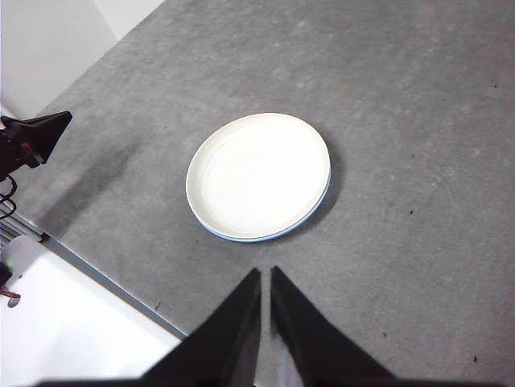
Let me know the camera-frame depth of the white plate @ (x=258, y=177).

0.514 m or so.

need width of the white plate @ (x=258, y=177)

Maybe 0.201 m.

